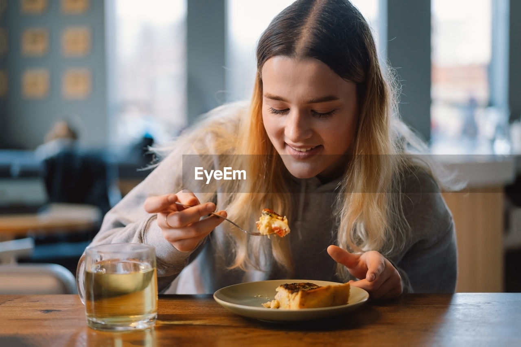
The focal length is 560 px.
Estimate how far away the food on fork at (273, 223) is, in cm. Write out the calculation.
Edge pixels: (256, 222), (288, 222)
Actual size: about 5.1 cm
Apparent size = 288 - 256 = 32 px
Depth = focal length * actual size / apparent size = 560 * 5.1 / 32 = 89.2 cm
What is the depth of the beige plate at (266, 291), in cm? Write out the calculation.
Edge pixels: (213, 297), (368, 297)
Actual size: about 22.1 cm
Apparent size = 368 - 213 = 155 px
Depth = focal length * actual size / apparent size = 560 * 22.1 / 155 = 79.8 cm
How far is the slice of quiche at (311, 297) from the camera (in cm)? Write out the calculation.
Edge pixels: (262, 304), (347, 303)
Actual size: about 11.5 cm
Apparent size = sqrt((347 - 262)^2 + (304 - 303)^2) = 85 px
Depth = focal length * actual size / apparent size = 560 * 11.5 / 85 = 75.8 cm
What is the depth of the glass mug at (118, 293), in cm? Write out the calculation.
Edge pixels: (117, 243), (117, 331)
Actual size: about 11.3 cm
Apparent size = 331 - 243 = 88 px
Depth = focal length * actual size / apparent size = 560 * 11.3 / 88 = 71.9 cm
